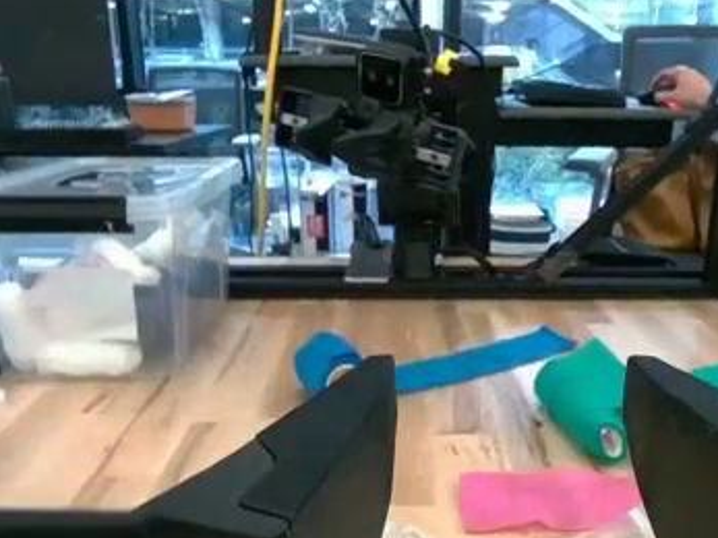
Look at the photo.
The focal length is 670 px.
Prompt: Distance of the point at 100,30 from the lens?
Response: ~3.578 m

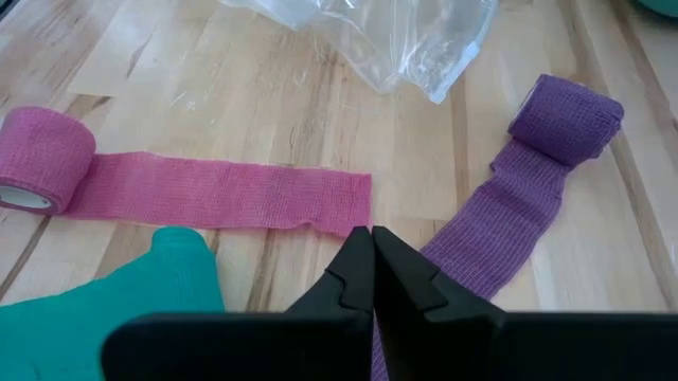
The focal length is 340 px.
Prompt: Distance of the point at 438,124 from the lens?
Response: ~0.265 m

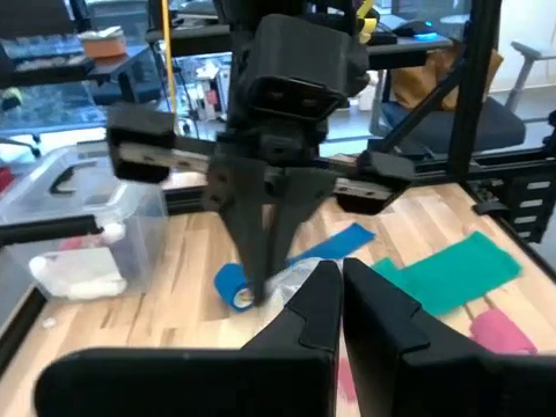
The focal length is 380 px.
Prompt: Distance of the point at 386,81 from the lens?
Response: ~1.690 m

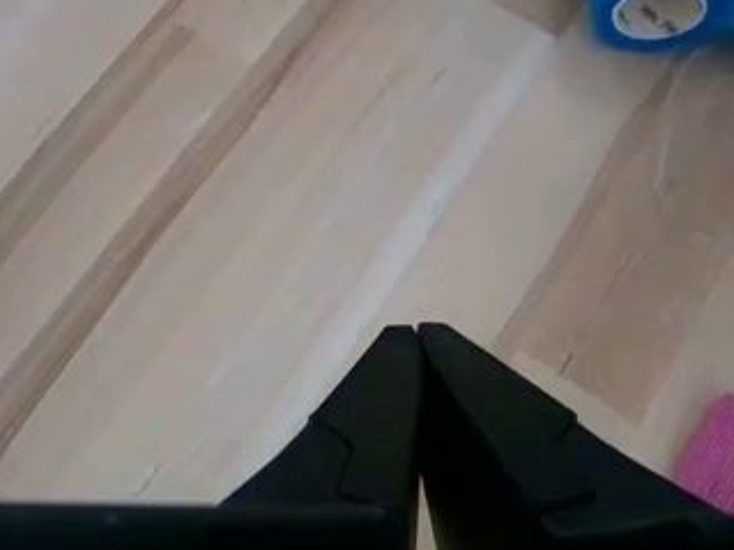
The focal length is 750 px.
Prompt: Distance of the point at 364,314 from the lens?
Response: ~0.247 m

